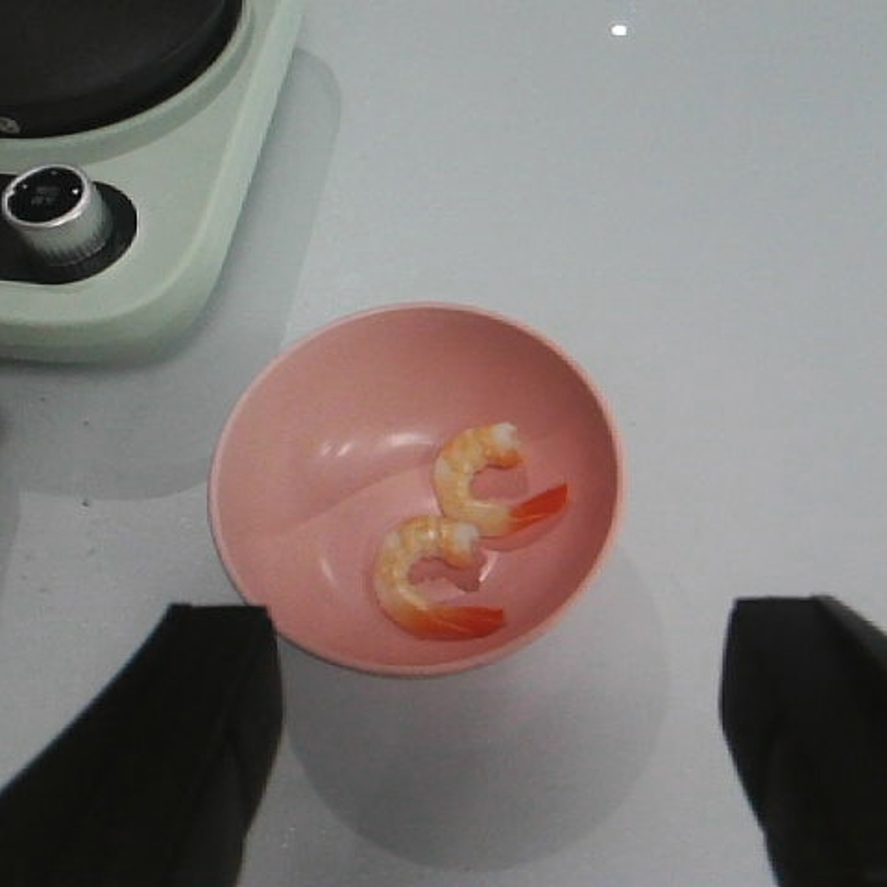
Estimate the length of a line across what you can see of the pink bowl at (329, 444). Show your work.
Actual size ≈ 13.3 cm
Edges: (209, 488), (621, 488)
Size in the image = 621 − 209 = 412 px
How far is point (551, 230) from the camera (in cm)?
42.5
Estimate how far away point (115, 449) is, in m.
0.37
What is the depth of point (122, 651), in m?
0.33
